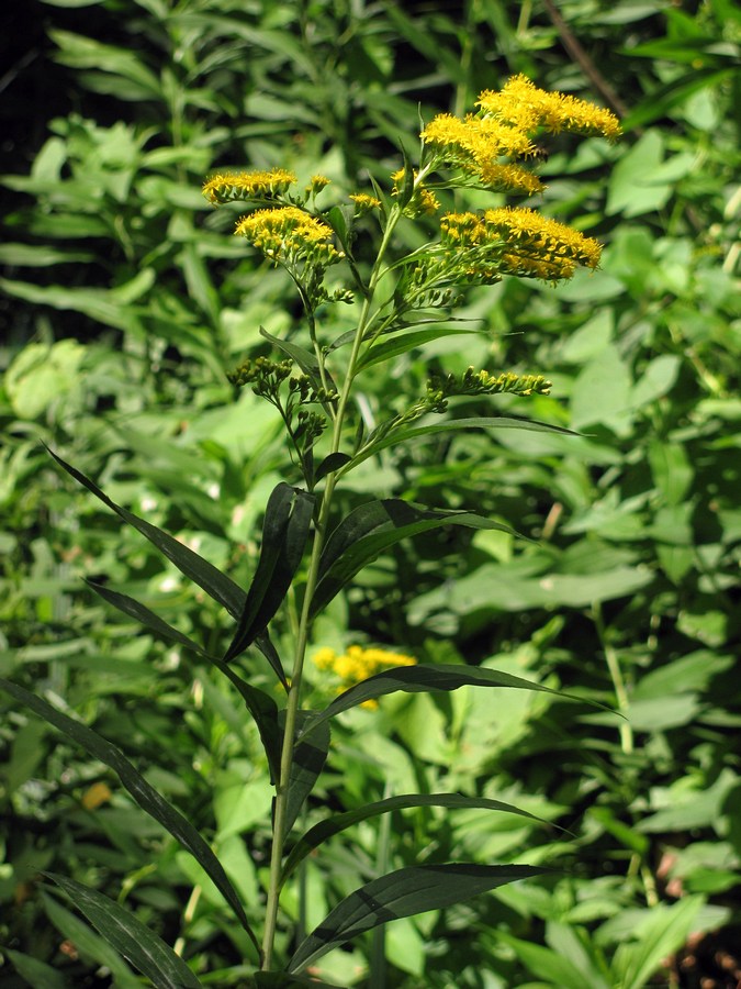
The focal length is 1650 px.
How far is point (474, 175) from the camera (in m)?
0.639
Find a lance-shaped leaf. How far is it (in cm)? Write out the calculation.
Position in the image: (427, 685)
Edge pixels: (306, 722), (609, 709)
Size in pixels = √((609 − 306)² + (722 − 709)²) = 303 px
True size ≈ 11.3 cm
Depth = focal length × true size / size in pixels = 1650 × 11.3 / 303 = 61.5 cm
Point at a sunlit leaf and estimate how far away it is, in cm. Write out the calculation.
Position in the image: (384, 809)
Edge pixels: (292, 848), (540, 818)
Size in pixels = √((540 − 292)² + (848 − 818)²) = 250 px
True size ≈ 9.5 cm
Depth = focal length × true size / size in pixels = 1650 × 9.5 / 250 = 62.7 cm
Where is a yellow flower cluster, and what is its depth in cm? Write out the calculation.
Position in the image: (513, 133)
Edge pixels: (434, 151), (612, 113)
Size in pixels = √((612 − 434)² + (151 − 113)²) = 182 px
True size ≈ 6.9 cm
Depth = focal length × true size / size in pixels = 1650 × 6.9 / 182 = 62.6 cm
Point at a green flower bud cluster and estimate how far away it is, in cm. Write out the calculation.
Position in the image: (484, 385)
Edge pixels: (427, 387), (551, 382)
Size in pixels = √((551 − 427)² + (387 − 382)²) = 124 px
True size ≈ 4.8 cm
Depth = focal length × true size / size in pixels = 1650 × 4.8 / 124 = 63.9 cm
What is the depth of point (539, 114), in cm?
63.3
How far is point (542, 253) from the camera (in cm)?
62.7
